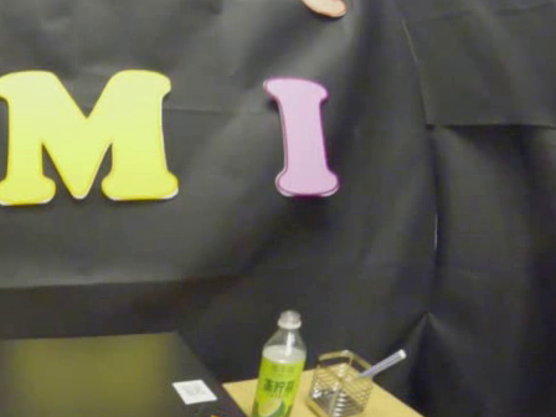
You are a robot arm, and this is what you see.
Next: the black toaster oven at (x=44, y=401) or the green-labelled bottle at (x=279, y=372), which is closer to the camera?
the black toaster oven
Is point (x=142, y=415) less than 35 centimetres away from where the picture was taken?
yes
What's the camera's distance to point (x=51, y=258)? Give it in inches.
roughly 25.1 inches
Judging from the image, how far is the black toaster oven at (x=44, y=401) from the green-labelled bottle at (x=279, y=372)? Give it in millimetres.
roughly 317 millimetres
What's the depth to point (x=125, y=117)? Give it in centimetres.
roughly 75.0 centimetres
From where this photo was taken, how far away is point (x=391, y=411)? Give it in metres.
roughly 0.608 metres
